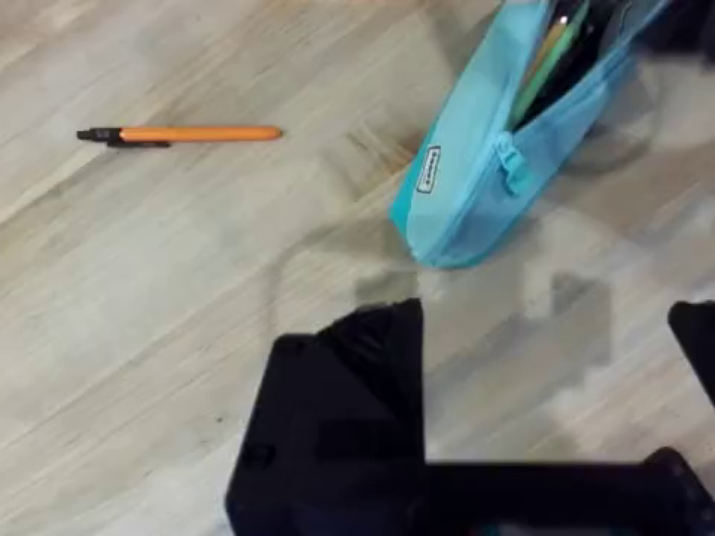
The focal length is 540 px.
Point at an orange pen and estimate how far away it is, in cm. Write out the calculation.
Pixel: (191, 134)
Endpoints: (78, 138), (280, 135)
Size in pixels = √((280 − 78)² + (138 − 135)²) = 202 px
Real size ≈ 14.7 cm
Distance = focal length × real size ÷ size in pixels = 540 × 14.7 ÷ 202 = 39.3 cm
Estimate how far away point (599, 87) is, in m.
0.330
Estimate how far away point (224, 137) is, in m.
0.397
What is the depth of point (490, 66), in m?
0.337
